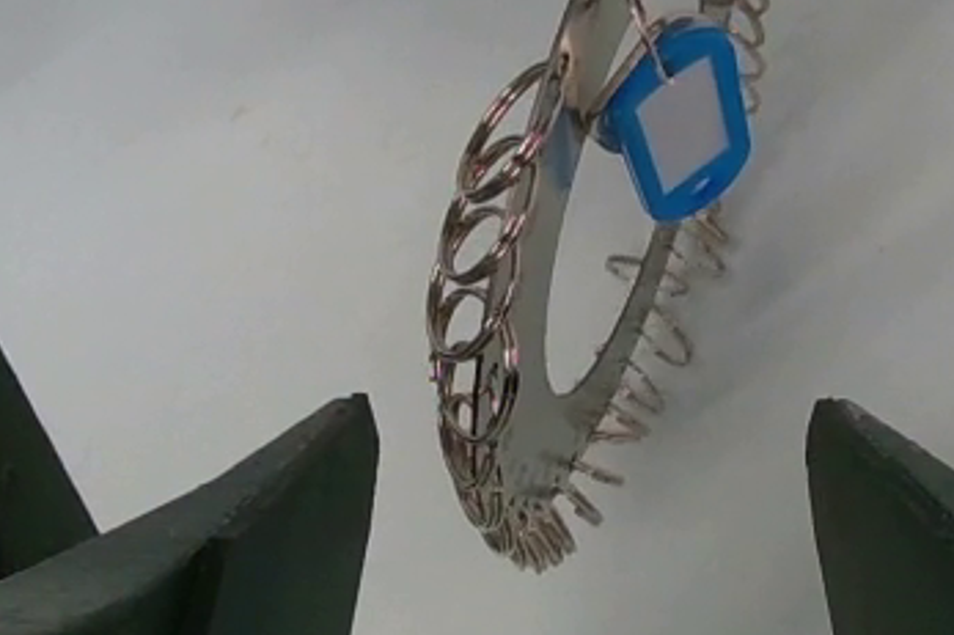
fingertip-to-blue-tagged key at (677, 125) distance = 4.5 cm.
